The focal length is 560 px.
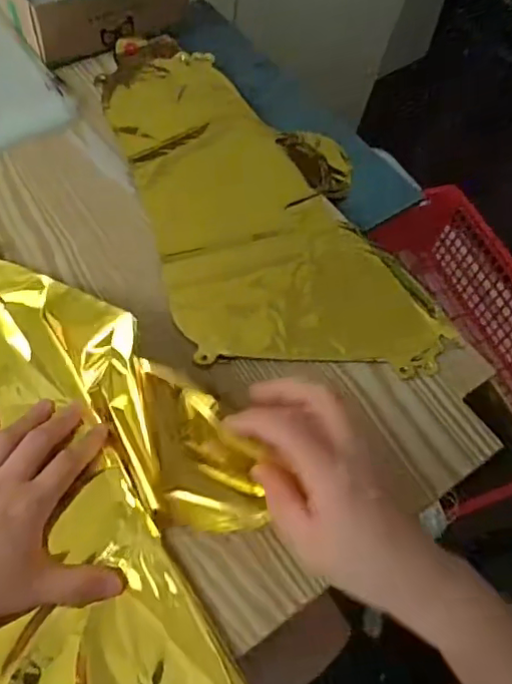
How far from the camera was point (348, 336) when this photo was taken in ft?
1.49

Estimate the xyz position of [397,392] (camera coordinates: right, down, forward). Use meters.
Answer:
(0.107, 0.037, 0.444)

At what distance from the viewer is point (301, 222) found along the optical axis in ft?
1.66

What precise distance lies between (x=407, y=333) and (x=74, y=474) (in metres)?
0.27

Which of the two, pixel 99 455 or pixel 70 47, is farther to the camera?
pixel 70 47

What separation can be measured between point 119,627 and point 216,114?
0.45 m

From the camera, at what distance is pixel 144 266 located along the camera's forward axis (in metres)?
0.46

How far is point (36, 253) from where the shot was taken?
46.0cm

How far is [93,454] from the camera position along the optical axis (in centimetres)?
38.6

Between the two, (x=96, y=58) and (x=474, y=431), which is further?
(x=96, y=58)

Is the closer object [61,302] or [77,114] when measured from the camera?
[61,302]

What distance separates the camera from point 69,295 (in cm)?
42.4

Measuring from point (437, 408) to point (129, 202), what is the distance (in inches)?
12.14

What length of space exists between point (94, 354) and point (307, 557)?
19.9 centimetres

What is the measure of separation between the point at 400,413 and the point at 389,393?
0.02 meters

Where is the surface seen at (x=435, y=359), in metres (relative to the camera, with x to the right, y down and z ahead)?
(0.141, 0.013, 0.459)

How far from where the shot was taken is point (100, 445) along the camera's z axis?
1.280 ft

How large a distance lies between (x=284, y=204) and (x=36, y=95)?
0.28 meters

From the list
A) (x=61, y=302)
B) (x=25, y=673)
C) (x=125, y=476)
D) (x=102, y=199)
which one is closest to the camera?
(x=25, y=673)

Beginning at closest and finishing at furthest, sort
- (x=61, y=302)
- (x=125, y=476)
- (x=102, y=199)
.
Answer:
1. (x=125, y=476)
2. (x=61, y=302)
3. (x=102, y=199)

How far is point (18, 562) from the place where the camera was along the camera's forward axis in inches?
12.77

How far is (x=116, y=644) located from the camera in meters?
0.34

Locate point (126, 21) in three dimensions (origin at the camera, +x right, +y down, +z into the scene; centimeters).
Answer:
(-14.0, -34.8, 57.6)
